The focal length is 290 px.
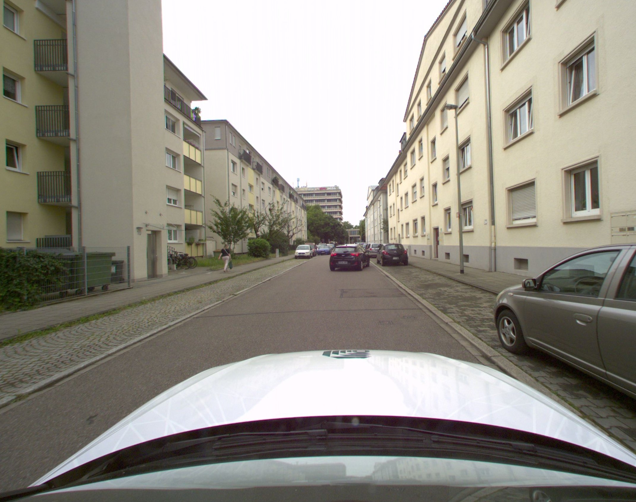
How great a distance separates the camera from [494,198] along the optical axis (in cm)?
1145

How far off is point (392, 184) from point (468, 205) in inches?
950

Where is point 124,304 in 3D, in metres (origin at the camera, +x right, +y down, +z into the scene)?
(-5.22, 1.42, 8.38)

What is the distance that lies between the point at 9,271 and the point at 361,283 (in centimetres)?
955

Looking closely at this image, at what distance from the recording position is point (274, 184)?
52.0 metres

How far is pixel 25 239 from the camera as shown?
507 inches

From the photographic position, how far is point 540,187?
28.2 ft

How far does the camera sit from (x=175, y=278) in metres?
14.1

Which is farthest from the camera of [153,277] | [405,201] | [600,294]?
[405,201]

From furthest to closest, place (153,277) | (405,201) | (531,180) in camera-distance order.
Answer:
(405,201) → (153,277) → (531,180)

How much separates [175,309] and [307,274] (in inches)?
297

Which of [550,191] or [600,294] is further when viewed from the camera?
[550,191]

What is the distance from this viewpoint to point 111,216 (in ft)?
42.2

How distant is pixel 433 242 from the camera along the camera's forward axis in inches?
791

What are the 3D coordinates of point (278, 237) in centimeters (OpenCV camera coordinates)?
(-561, -197, 4232)

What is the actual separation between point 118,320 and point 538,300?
315 inches

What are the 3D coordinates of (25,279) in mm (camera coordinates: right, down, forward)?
(-7144, 673, 7759)

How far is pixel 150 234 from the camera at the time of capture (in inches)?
567

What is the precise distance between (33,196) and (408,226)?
1054 inches

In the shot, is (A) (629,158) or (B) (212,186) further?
(B) (212,186)

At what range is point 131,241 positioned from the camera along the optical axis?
12830 millimetres

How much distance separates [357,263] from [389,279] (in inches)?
154

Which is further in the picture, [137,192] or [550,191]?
[137,192]
